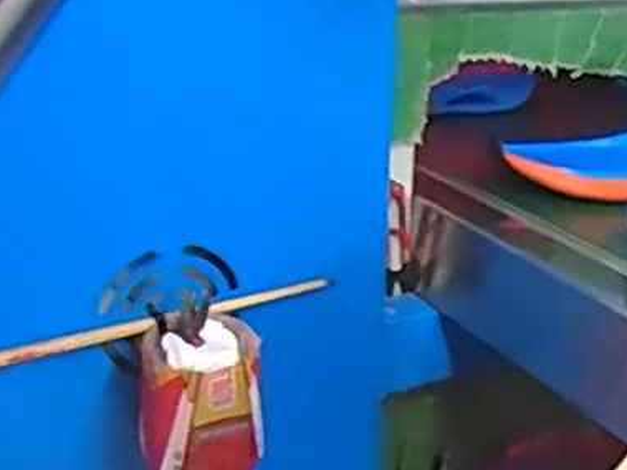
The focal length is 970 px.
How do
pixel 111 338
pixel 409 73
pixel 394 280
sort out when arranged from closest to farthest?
pixel 111 338 < pixel 409 73 < pixel 394 280

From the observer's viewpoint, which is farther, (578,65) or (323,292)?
(578,65)

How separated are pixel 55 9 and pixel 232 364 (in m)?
0.222

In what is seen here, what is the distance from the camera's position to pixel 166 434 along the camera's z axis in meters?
0.588

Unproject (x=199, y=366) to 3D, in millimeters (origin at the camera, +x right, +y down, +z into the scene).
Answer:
(-65, 76, 574)

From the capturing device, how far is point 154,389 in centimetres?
58.0

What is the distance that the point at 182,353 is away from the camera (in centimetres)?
57.4

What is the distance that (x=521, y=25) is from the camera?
0.713m

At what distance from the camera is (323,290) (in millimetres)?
665

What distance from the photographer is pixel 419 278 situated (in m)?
0.749

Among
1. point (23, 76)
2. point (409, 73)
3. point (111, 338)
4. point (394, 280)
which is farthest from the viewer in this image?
point (394, 280)

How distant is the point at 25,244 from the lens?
0.620 metres

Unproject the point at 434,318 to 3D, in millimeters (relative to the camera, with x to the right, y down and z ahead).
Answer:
(90, 62, 721)

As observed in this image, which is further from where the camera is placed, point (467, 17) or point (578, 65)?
point (578, 65)

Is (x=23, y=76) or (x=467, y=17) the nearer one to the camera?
(x=23, y=76)

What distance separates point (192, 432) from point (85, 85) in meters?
0.209

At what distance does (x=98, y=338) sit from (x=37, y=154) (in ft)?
0.379

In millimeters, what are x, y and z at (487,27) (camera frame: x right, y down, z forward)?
(127, -152, 701)

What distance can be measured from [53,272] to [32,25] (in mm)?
161

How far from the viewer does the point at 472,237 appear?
0.749 meters

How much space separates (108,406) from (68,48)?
236 mm

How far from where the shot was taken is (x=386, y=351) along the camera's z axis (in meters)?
0.700

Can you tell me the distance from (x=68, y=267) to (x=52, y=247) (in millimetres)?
21
